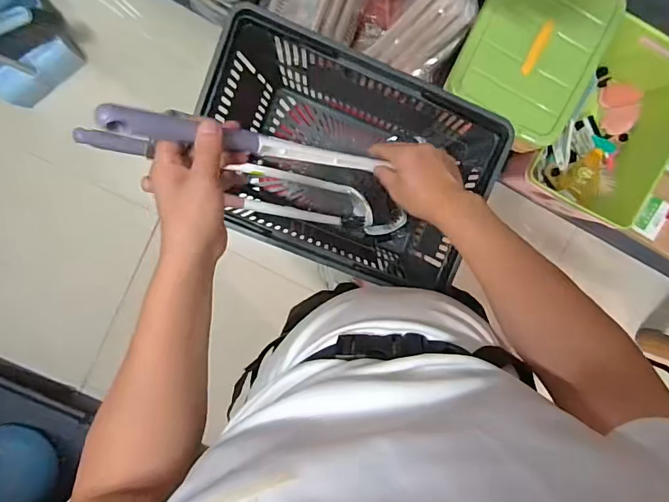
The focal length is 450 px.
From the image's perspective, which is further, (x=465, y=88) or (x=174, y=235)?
(x=465, y=88)

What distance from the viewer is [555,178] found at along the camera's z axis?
1168mm

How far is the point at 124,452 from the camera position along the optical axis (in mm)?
382

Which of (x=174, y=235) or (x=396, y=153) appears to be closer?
(x=174, y=235)

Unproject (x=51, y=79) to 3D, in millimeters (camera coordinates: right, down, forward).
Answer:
(-796, -483, 1362)

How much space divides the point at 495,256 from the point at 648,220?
1106mm

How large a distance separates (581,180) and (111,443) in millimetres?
1178

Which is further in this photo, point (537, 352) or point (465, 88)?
point (465, 88)

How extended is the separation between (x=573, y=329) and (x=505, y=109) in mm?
731

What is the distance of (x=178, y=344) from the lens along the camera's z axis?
419mm

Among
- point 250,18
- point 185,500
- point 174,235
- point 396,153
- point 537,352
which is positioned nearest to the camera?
point 185,500

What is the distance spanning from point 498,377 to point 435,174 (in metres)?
0.24

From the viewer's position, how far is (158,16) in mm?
1543

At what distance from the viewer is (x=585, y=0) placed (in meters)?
0.92

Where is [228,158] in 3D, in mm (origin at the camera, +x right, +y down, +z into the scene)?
(-109, -96, 485)

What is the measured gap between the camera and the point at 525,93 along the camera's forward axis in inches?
38.11

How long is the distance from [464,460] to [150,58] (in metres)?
1.69

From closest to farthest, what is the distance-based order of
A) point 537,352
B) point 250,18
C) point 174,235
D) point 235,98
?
point 537,352, point 174,235, point 250,18, point 235,98

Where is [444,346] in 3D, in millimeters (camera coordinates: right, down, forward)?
(95, 82, 373)

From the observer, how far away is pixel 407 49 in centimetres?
100.8

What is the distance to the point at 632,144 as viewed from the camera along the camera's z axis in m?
1.16

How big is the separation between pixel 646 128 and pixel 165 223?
1.24 meters

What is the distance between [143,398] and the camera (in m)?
0.40
